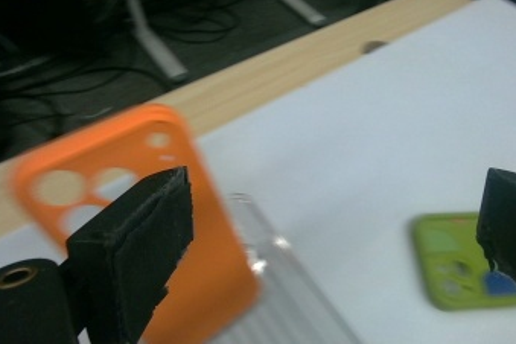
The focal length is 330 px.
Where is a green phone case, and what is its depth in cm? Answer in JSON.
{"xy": [463, 286], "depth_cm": 24.4}
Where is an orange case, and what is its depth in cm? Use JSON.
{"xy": [212, 282], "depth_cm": 20.0}
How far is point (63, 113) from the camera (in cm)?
120.2
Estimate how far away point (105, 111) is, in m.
1.226
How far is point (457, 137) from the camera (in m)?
0.345
